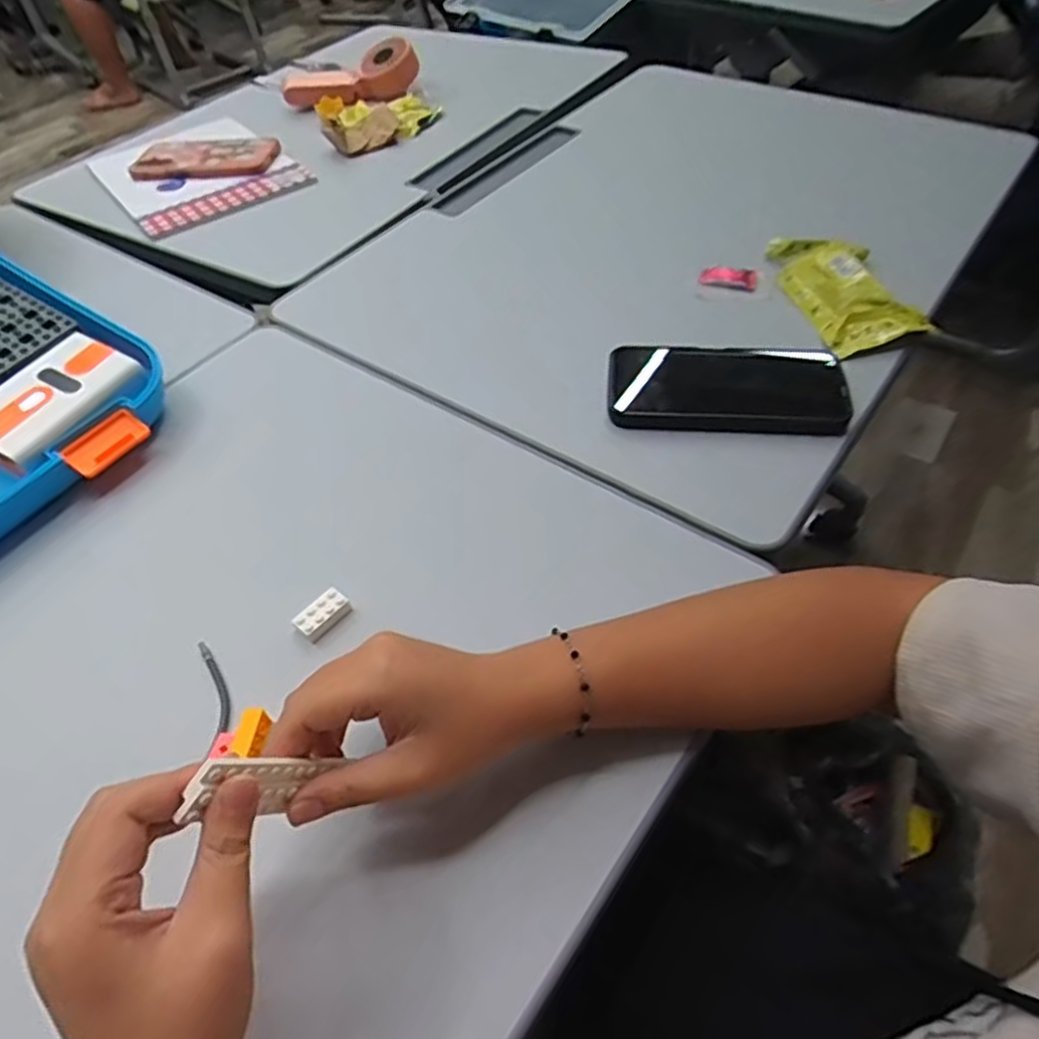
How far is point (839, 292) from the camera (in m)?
0.621
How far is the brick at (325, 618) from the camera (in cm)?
43.6
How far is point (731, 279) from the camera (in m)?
0.642
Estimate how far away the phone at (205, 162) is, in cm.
86.3
